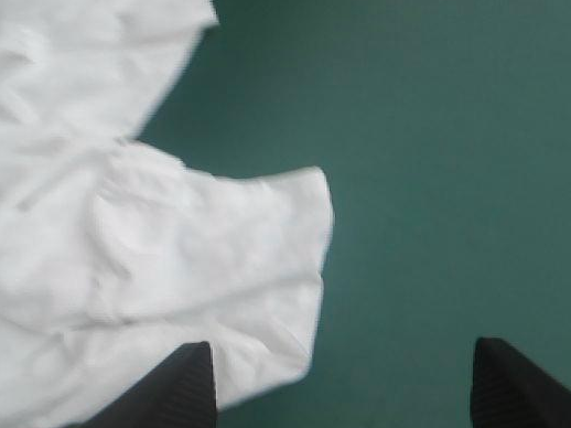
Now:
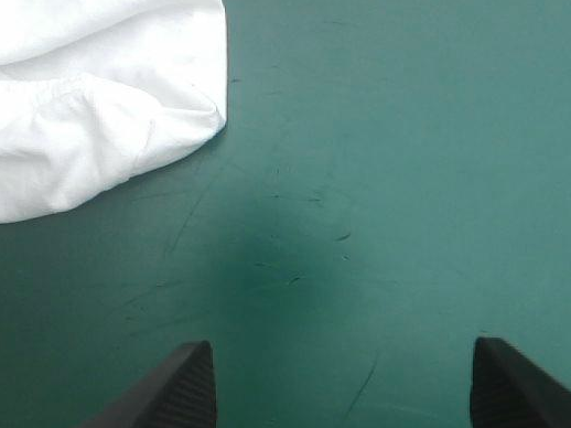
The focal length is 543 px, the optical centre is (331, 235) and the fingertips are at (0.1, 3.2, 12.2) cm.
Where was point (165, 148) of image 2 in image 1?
[268, 384]
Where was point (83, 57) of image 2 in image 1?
[220, 312]
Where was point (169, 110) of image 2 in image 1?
[274, 356]
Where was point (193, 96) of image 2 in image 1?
[292, 345]
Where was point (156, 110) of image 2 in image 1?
[265, 355]
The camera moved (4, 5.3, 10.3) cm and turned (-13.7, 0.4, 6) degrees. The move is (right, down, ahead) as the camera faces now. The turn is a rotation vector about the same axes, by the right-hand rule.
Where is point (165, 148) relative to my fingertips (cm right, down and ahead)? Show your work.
Match in image 1: (268, 384)
Lens distortion: small
Without the rotation = (268, 384) rotated by (13.7, -0.4, -6) degrees = (275, 257)
Parallax in x = 275 - 165 = 110 px
Pixels from centre = 275 - 331 = -56 px
Depth = (focal length * move right - pixels from centre * move ahead) / parallax = (543 * 4 - (-56) * 10.3) / 110 = (2172 - (-576.8)) / 110 = 2748.8 / 110 = 25.0 cm
Right of the camera = (x - centre x) * depth / focal length = (165 - 331) * 25.0 / 543 = -7.6 cm
Down from the camera = (y - centre y) * depth / focal length = (148 - 235) * 25.0 / 543 = -4.0 cm
Offset = (right, down, depth) - fingertips = (-7.6, -4.0, 25.0) - (0.1, 3.2, 12.2) = (-7.7, -7.2, 12.8) cm
Between the fingers? no
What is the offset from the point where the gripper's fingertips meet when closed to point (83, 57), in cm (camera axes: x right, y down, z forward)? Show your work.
Match in image 1: (220, 312)
Lens distortion: small
Without the rotation = (220, 312) rotated by (13.7, -0.4, -6) degrees = (219, 193)
Parallax in x = 219 - 83 = 136 px
Pixels from centre = 219 - 331 = -112 px
Depth = (focal length * move right - pixels from centre * move ahead) / parallax = (543 * 4 - (-112) * 10.3) / 136 = (2172 - (-1153.6)) / 136 = 3325.6 / 136 = 24.5 cm
Right of the camera ≈ -11.0 cm
Down from the camera ≈ -7.9 cm
Offset = (right, down, depth) - fingertips = (-11.0, -7.9, 24.5) - (0.1, 3.2, 12.2) = (-11.1, -11.1, 12.3) cm
Between the fingers? no
